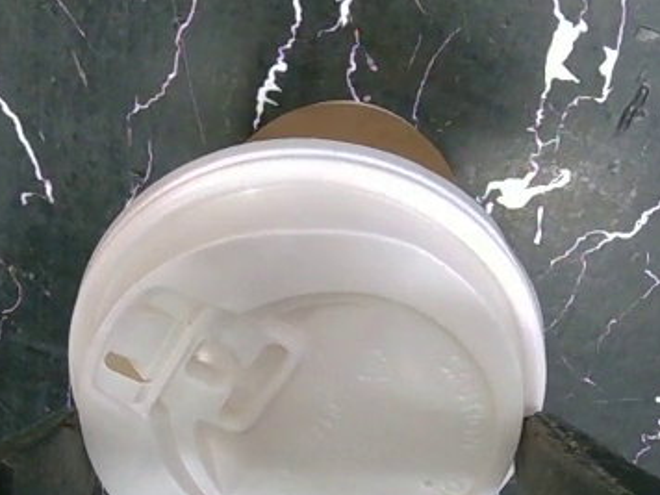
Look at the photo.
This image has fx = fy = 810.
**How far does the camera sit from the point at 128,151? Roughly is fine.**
Its depth is about 9 inches.

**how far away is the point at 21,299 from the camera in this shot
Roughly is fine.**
The depth is 10 inches.

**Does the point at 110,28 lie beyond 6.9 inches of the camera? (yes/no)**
Yes.

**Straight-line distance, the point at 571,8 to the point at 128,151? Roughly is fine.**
Roughly 5 inches in a straight line.

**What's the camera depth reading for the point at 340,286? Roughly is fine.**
It's roughly 5 inches from the lens.

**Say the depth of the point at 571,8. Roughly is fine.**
The camera is 8 inches from the point at 571,8.

